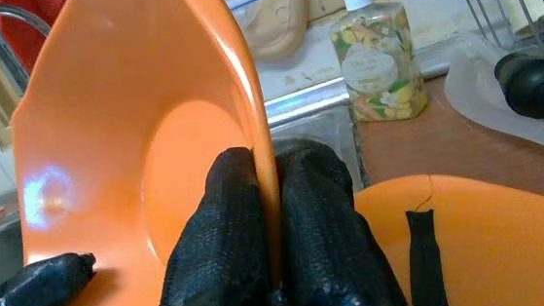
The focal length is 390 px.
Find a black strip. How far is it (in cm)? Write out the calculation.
Pixel: (427, 267)
Endpoints: (410, 276), (441, 271)
Apparent span = sqrt((441 - 410)^2 + (276 - 271)^2) = 31 px
Physical span ≈ 1.8 cm
Distance from the camera = focal length * physical span / apparent span = 390 * 1.8 / 31 = 22.6 cm
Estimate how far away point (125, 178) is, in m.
0.228
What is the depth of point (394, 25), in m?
0.402
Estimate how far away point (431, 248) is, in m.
0.249
